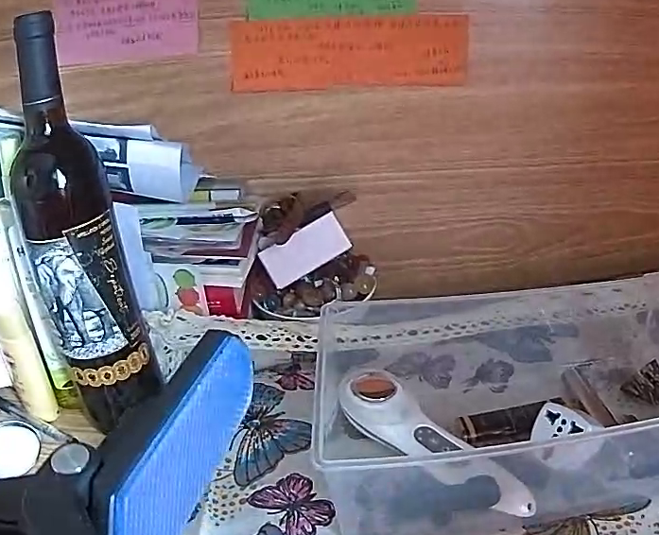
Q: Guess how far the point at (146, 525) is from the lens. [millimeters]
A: 82 millimeters
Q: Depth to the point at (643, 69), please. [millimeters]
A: 465 millimeters
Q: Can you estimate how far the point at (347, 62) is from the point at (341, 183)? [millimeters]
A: 109 millimeters
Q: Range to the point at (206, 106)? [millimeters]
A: 493 millimeters
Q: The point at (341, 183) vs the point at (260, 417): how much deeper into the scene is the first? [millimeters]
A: 122 millimeters
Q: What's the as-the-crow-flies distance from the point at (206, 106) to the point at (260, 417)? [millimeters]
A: 265 millimeters
